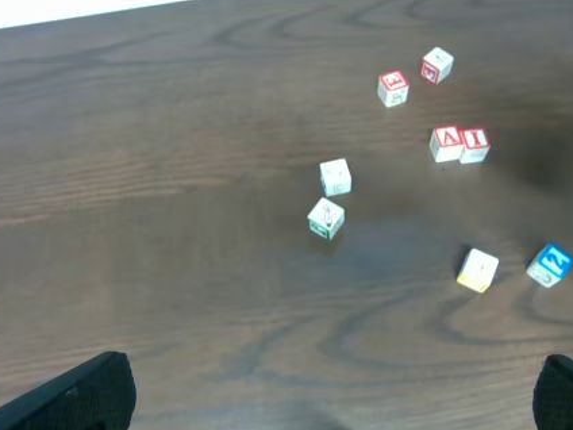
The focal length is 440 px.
Q: Of pixel (249,417) and pixel (18,164), which one is farther from the camera?
A: Pixel (18,164).
Q: Q: distance between pixel (249,417) and pixel (247,248)? In millimeters, please. Roughly is fine.
A: 176 millimeters.
Q: Give an estimate of the distance between pixel (18,164) and pixel (27,4). In millimeters, please. Roughly is fine.
A: 279 millimeters.
Q: farther from camera: pixel (514,383) or pixel (247,248)?
A: Pixel (247,248).
Q: How far does pixel (27,4) lie from the point of view of this shot? In millimeters, please. Roughly is fine.
A: 700 millimeters.
Q: Pixel (429,367) — depth? In millimeters, please. Roughly is fine.
A: 424 millimeters.
Q: how far away is pixel (429,367) from pixel (142,410)
In millimeters, please. Roughly is fine.
A: 283 millimeters.
